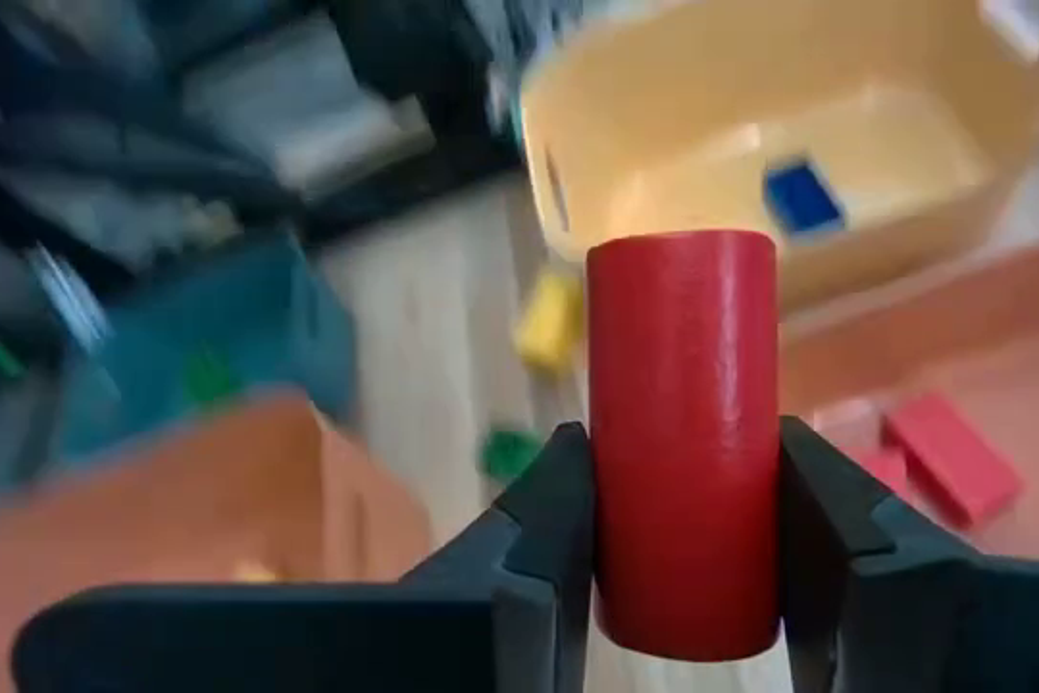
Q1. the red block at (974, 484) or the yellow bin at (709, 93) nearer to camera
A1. The red block

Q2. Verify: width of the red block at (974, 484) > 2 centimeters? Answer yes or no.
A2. Yes

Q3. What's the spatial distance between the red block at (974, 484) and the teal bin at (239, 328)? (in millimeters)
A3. ~546 millimeters

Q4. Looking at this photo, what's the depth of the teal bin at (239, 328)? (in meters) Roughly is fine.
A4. ~0.53 meters

